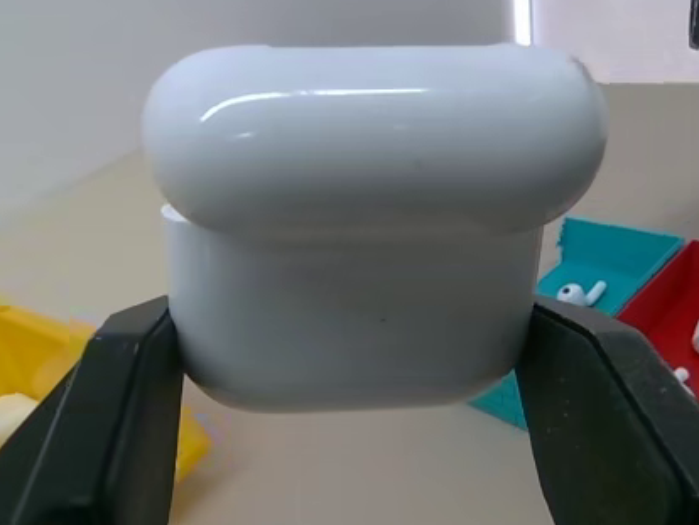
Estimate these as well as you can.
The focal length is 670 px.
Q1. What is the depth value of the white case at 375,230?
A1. The estimated depth of the white case at 375,230 from the camera is 0.075 meters.

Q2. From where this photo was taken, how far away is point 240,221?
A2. Point 240,221 appears at a camera distance of 0.071 meters.

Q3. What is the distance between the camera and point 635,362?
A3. In camera coordinates, point 635,362 has a depth of 0.075 meters.

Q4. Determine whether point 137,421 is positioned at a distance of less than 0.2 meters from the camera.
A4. yep

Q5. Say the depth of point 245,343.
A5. The range from the camera to point 245,343 is 0.085 meters.

